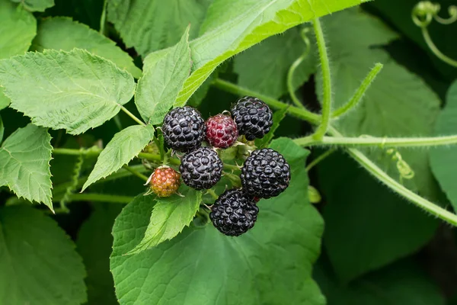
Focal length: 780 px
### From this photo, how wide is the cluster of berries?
For the cluster of berries, the width is 0.038 metres.

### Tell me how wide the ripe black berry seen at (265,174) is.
The span of the ripe black berry seen at (265,174) from edge to edge is 0.014 metres.

